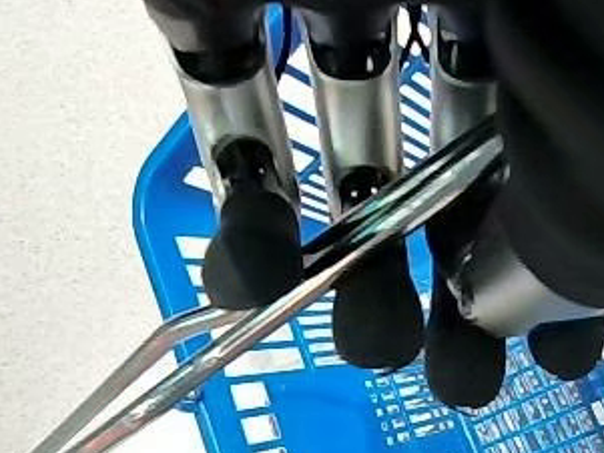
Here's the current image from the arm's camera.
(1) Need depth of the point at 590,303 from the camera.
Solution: 8.3 cm
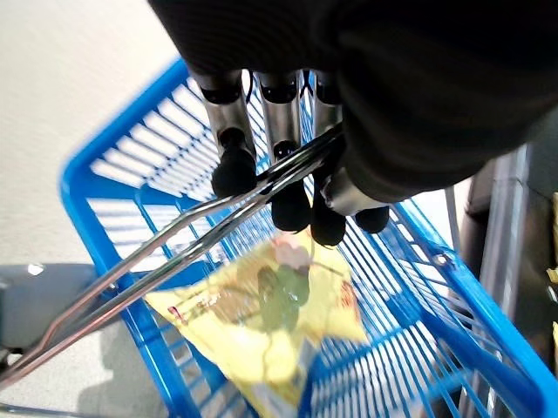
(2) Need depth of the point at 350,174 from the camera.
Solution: 8.5 cm
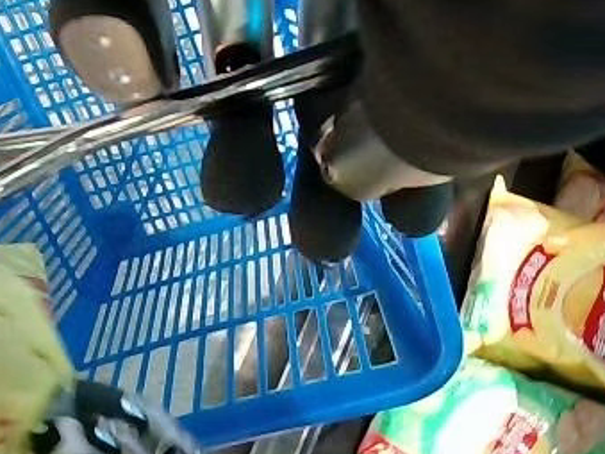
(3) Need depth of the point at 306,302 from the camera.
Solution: 33.4 cm
